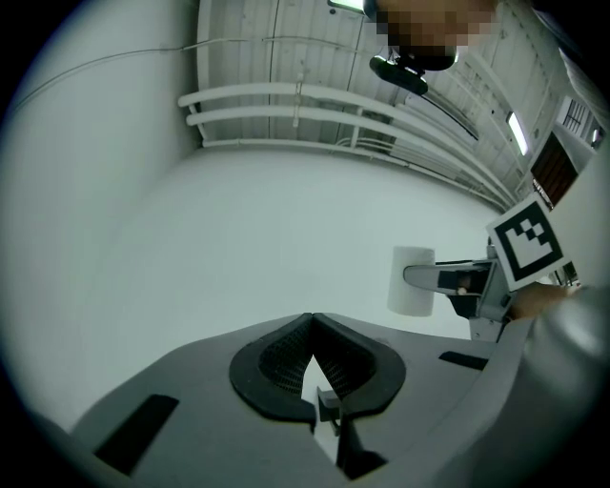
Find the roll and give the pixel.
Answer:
[412,301]

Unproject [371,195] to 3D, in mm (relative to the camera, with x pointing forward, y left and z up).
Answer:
(795, -384, 284)

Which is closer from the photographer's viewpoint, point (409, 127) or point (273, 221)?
point (273, 221)

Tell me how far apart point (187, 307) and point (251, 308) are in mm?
194

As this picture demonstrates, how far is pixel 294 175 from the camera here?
83.6 cm

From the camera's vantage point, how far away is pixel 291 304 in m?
0.38

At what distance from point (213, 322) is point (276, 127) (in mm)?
1683

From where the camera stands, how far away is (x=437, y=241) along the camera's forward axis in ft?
2.06

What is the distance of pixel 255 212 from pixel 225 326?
0.45 m

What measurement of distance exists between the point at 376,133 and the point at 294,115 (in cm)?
95.4

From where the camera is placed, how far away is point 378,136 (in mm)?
1248

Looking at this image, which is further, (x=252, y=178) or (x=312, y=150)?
(x=312, y=150)

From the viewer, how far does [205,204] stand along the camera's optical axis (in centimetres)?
59.6

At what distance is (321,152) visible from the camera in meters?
1.18

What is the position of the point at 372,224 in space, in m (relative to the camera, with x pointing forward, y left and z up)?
(0.632, -0.303, 0.088)

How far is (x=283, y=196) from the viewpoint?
685 mm

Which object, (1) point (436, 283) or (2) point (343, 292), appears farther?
(2) point (343, 292)

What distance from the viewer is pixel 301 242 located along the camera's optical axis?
51.9 cm
